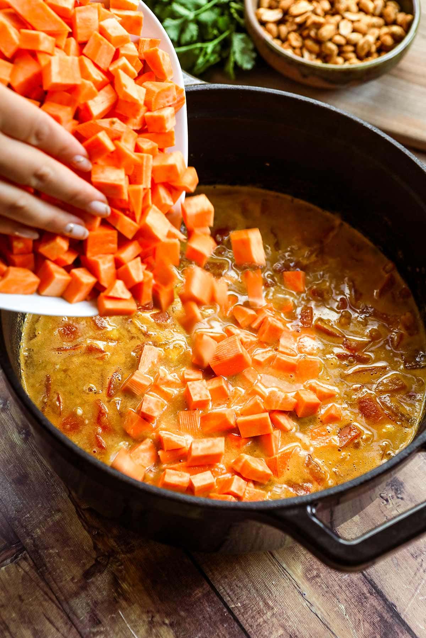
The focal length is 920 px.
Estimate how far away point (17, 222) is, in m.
0.438
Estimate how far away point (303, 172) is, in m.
0.586
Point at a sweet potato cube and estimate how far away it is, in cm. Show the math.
Position in the image: (230, 358)
Edges: (214, 373), (241, 345)
Apparent size = sqrt((241 - 214)**2 + (373 - 345)**2) = 39 px
Real size ~ 2.2 cm
Distance = focal length * real size / apparent size = 920 * 2.2 / 39 = 51.9 cm
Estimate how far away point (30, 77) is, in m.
0.434
